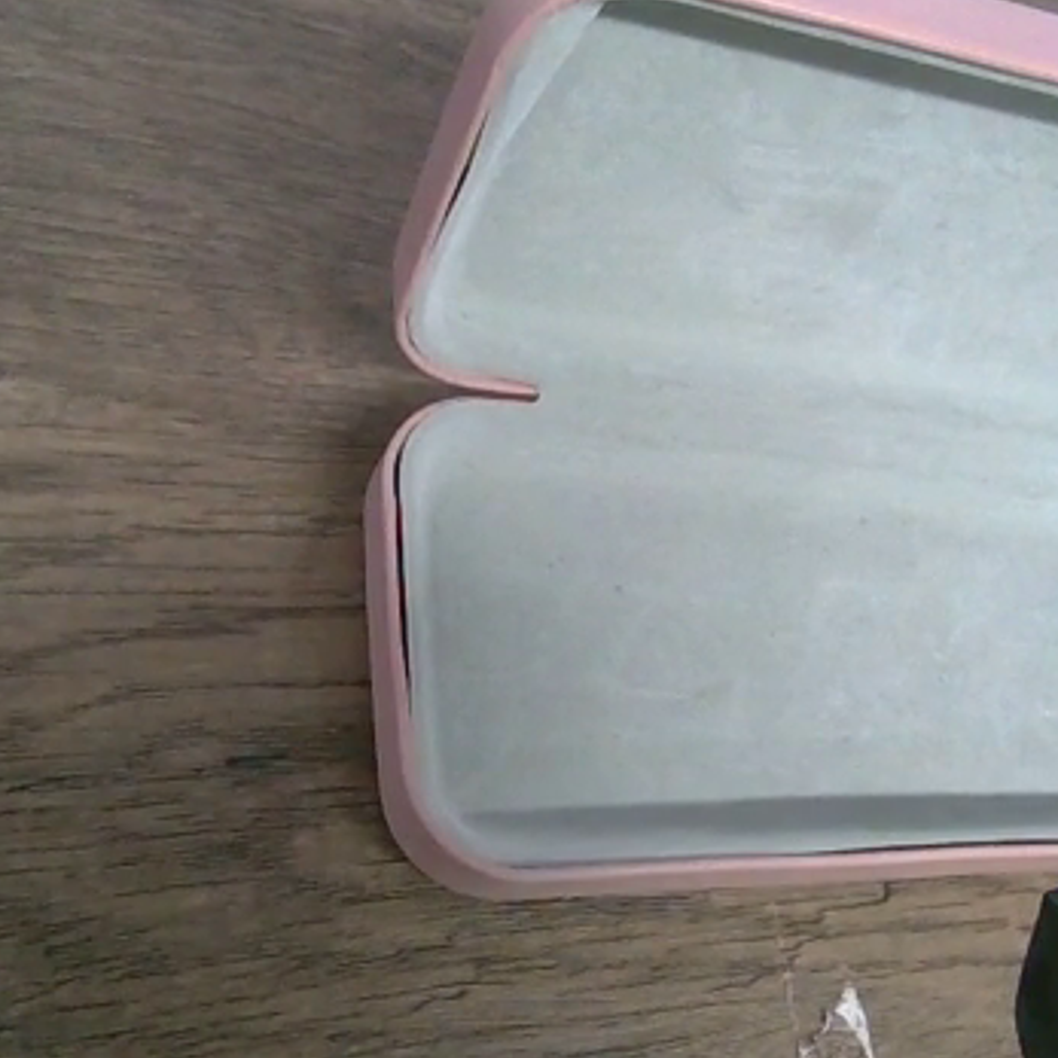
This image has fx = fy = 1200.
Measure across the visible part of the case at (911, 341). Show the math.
Actual span ≈ 11.3 cm
Edges: (771, 882), (999, 2)
Apparent span = √((999 - 771)² + (882 - 2)²) = 909 px
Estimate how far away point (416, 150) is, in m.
0.211
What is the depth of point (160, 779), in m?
0.152
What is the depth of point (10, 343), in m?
0.169
